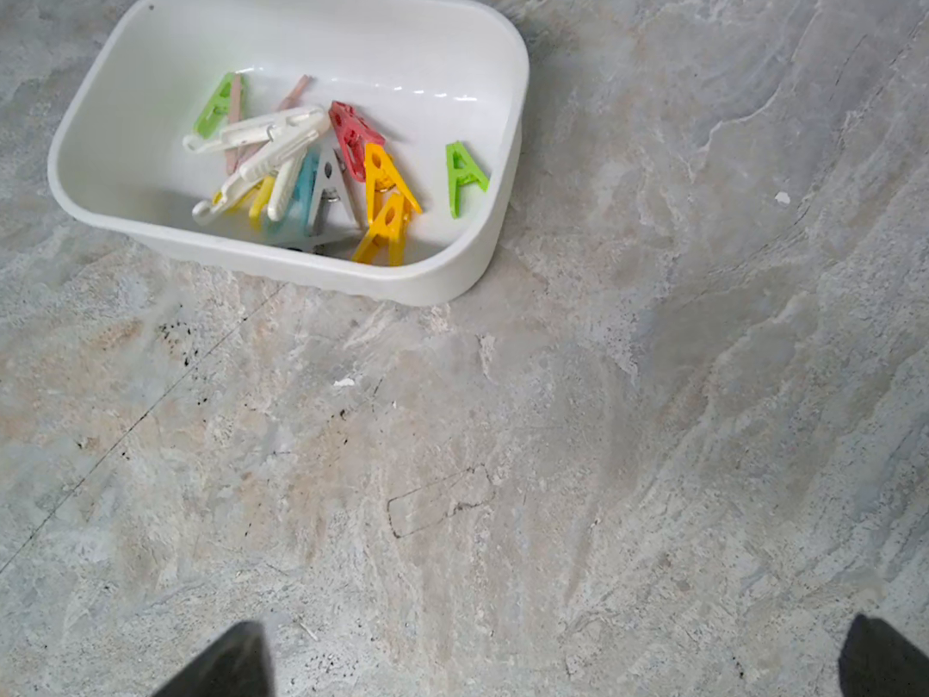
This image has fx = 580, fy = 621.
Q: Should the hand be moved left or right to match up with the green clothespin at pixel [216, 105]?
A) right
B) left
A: B
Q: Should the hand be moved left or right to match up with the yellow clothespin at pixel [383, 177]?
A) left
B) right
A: A
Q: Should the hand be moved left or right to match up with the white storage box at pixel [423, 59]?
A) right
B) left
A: B
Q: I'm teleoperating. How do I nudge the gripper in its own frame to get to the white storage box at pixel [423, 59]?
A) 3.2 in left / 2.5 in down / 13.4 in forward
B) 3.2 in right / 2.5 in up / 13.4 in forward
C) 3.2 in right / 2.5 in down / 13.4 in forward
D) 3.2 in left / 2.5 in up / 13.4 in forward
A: D
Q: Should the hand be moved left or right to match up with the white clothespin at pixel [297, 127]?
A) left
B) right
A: A
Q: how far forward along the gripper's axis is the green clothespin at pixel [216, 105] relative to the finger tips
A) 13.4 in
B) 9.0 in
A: A
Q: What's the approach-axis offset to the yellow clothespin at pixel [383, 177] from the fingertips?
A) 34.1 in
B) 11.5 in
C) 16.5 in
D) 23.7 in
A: B
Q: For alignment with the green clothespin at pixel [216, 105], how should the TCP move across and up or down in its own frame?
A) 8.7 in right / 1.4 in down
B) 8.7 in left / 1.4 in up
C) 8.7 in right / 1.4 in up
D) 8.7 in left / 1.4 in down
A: B
